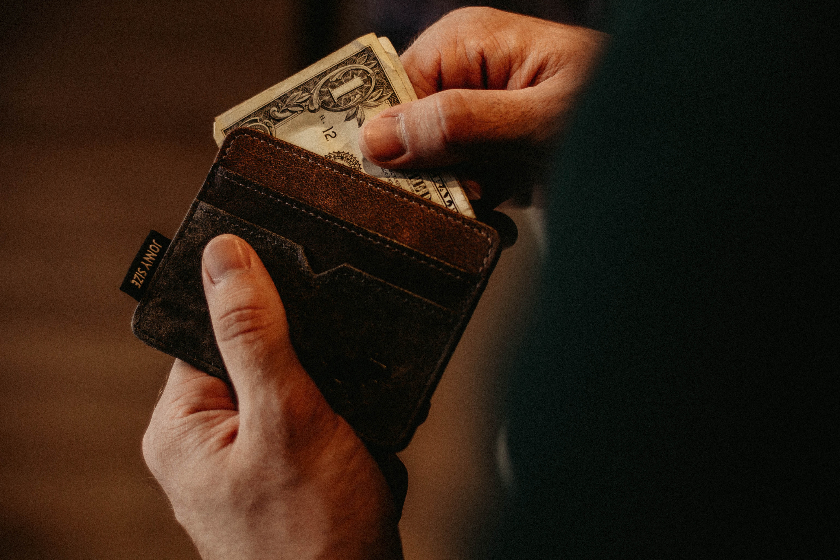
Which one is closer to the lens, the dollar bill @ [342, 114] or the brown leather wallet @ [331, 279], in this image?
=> the brown leather wallet
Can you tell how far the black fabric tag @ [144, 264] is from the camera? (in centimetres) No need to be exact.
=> around 16 cm
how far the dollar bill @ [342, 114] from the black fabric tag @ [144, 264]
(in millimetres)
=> around 81 mm
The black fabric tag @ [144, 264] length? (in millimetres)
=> around 22 mm
